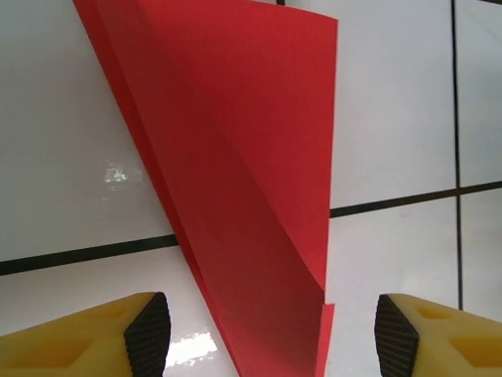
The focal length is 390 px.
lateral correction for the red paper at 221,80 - left
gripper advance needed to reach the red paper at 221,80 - 6.3 cm
